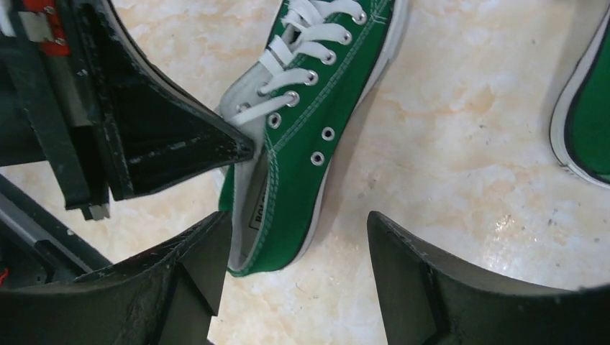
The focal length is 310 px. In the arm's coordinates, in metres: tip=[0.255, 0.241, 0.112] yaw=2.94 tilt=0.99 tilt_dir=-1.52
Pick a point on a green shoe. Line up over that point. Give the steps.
Green shoe: at (290, 100)
Going straight down, the gripper lands at: (344, 210)
Offset right in the picture ~ -0.016 m
Offset up in the picture ~ 0.067 m
Picture right, in the arm's axes = (cos(yaw), sin(yaw)) = (cos(2.94), sin(2.94)) = (-0.980, 0.200)
Picture up, in the arm's axes = (-sin(yaw), cos(yaw)) = (-0.200, -0.980)
Move = offset right * picture right + offset up * picture up = -0.016 * (-0.980, 0.200) + 0.067 * (-0.200, -0.980) = (0.002, -0.069) m
Goal = tip + move = (0.255, 0.241) + (0.002, -0.069) = (0.257, 0.172) m
Distance to move = sqrt(0.002**2 + (-0.069)**2) = 0.069 m
Lined up already (within 0.02 m)? 0.069 >= 0.02, so no
